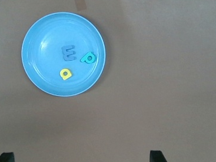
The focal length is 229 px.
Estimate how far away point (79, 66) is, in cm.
55.8
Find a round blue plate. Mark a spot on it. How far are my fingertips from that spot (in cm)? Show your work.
Where the fingertips would meet: pixel (83, 156), depth ≈ 16.4 cm
Round blue plate: pixel (40, 43), depth ≈ 55.1 cm
Ahead = object depth − fingertip depth = 55.1 − 16.4 = 38.7 cm
Right of the fingertips ≈ -12.8 cm
Down from the fingertips ≈ -12.5 cm
Total distance = √(ahead² + right² + down²) = √(38.7² + (-12.8)² + (-12.5)²) = 42.6 cm
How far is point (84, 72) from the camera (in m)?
0.559
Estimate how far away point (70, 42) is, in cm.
55.2
